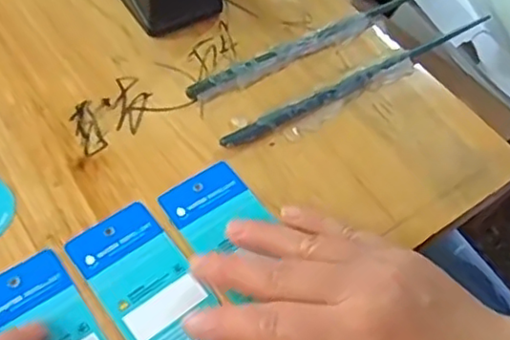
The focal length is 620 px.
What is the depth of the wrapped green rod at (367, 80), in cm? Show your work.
Opposite edges: (222, 145), (490, 16)
Real span ≈ 20.4 cm
Span in the image = √((490 - 222)² + (145 - 16)²) = 297 px
Distance from the camera = focal length · real span / span in the image = 620 · 20.4 / 297 = 42.6 cm
